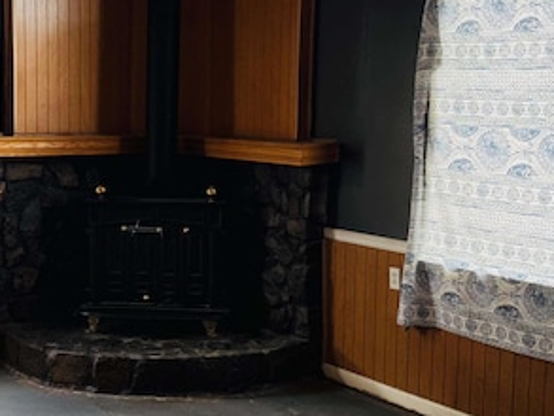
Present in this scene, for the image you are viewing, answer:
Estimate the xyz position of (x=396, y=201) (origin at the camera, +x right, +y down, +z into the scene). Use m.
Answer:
(0.57, -0.03, 4.50)

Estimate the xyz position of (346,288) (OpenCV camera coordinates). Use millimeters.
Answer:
(355, 413, 4746)

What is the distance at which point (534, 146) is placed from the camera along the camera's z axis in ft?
12.7

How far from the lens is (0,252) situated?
16.2ft

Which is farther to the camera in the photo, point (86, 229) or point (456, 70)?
point (86, 229)

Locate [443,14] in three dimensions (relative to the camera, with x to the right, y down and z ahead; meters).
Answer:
(0.74, -0.87, 4.16)

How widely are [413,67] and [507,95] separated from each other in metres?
0.56

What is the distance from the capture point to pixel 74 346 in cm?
453

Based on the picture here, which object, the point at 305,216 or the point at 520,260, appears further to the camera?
the point at 305,216

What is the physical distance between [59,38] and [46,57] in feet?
0.45

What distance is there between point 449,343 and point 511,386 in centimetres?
36

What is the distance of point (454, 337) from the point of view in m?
4.25

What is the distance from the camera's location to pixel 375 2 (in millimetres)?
4505

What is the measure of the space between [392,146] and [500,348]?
1084 mm

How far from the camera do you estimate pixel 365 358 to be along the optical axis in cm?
467

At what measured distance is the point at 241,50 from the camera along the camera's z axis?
506 cm

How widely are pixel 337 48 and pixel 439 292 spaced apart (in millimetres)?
1365

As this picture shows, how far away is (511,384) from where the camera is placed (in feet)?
13.2

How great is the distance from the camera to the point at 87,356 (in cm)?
442

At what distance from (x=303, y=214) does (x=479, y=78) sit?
1.18 m

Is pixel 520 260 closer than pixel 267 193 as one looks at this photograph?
Yes
